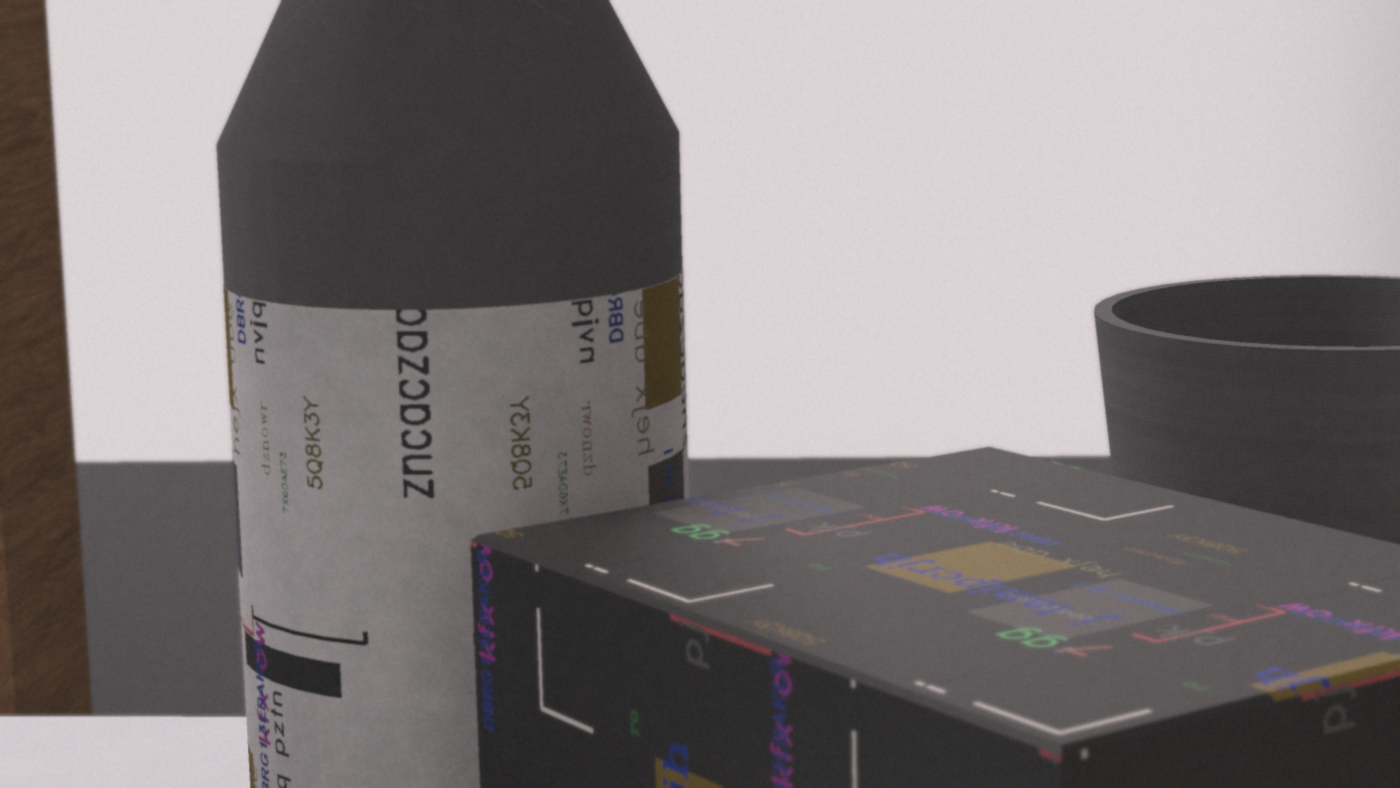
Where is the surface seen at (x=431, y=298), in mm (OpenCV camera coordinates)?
(-36, -13, 385)

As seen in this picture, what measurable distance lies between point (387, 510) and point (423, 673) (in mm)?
23

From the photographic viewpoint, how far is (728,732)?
324 millimetres

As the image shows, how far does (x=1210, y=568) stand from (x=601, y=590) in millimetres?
73

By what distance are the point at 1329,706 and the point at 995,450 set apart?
4.76 inches

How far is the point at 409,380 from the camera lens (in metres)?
0.39

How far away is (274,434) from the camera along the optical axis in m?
0.40

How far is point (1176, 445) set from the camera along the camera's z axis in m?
0.46

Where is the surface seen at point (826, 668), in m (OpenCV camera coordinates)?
(0.014, 0.030, 0.307)

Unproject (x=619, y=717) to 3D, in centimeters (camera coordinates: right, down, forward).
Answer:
(-1.0, 3.9, 34.4)

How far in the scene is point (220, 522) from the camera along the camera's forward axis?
4561 mm

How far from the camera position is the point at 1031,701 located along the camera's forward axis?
291 mm

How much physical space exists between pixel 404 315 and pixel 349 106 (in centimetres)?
2.9

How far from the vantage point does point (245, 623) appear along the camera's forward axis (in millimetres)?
416

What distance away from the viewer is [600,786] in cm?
34.9

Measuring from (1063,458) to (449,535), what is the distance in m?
4.55

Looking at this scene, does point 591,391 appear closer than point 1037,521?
No

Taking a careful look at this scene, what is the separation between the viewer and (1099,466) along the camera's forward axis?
4823 millimetres

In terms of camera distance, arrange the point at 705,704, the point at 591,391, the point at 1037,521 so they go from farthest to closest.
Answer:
the point at 591,391 > the point at 1037,521 > the point at 705,704

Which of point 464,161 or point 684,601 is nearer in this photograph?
point 684,601

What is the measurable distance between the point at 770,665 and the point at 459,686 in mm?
90

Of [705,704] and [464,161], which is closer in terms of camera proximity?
[705,704]

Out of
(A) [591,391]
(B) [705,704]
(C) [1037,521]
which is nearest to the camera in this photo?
(B) [705,704]
